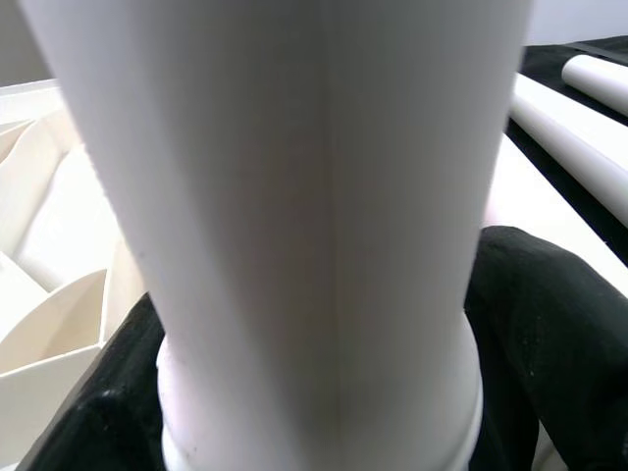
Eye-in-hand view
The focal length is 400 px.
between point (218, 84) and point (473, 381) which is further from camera Point (473, 381)
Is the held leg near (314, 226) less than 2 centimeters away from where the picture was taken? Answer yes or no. No
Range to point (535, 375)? 6.2 centimeters
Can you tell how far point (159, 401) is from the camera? 6.1 centimeters
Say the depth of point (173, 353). 6.2 centimeters
